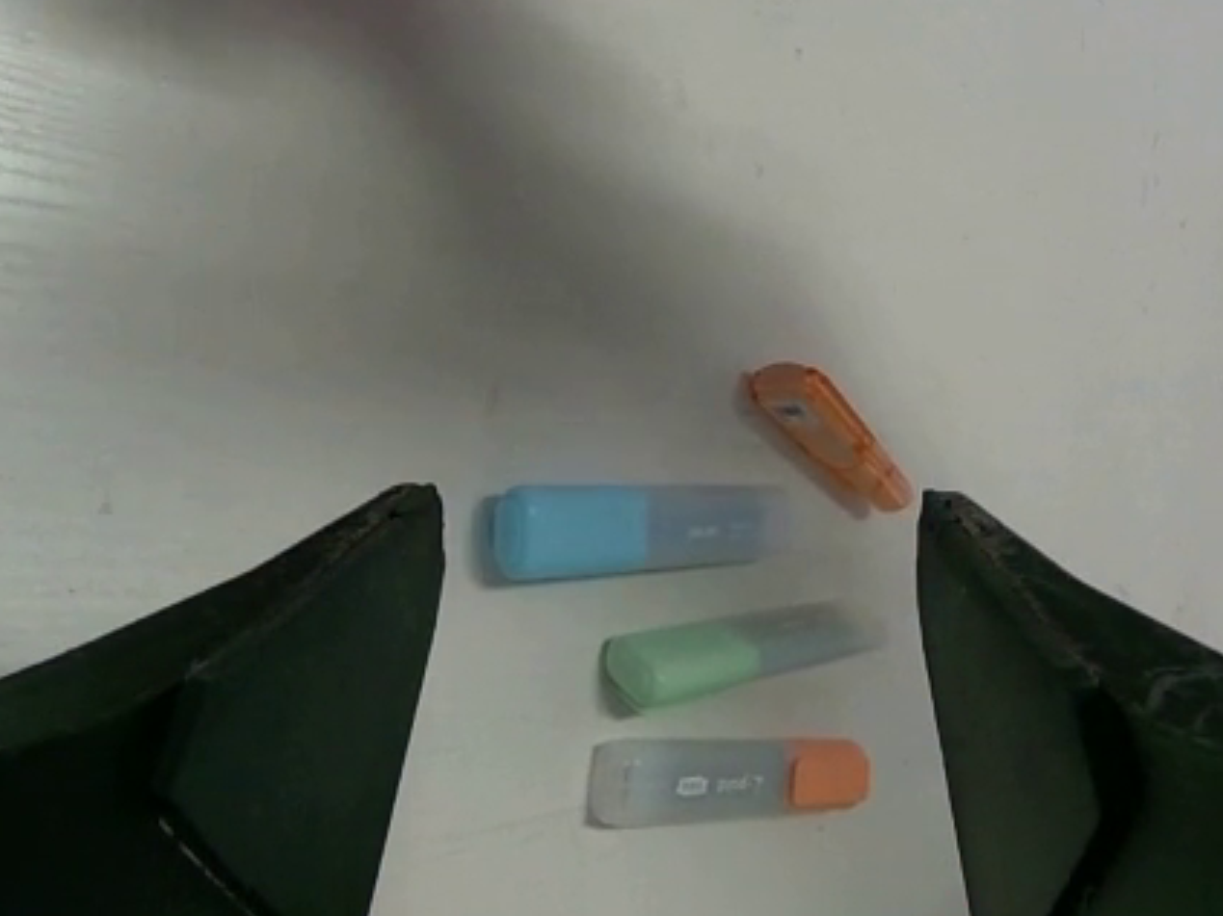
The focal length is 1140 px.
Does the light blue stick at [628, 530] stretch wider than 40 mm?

nope

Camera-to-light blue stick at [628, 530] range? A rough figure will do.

The depth is 310 mm.

